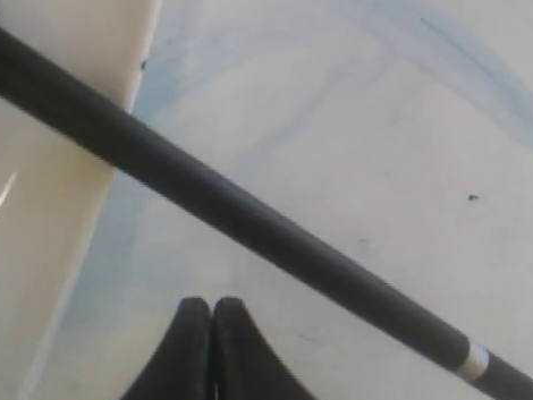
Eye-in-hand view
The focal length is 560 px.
Alignment to the plate near column 9, row 287, two components please: lateral and vertical. Roughly is fine.
=> left by 2 inches and up by 0 inches
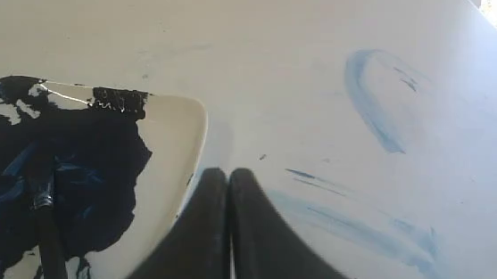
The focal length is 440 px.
Alignment to the brush near column 52, row 247, two components please: lateral and vertical. Roughly is fine.
=> left by 4 inches and down by 5 inches
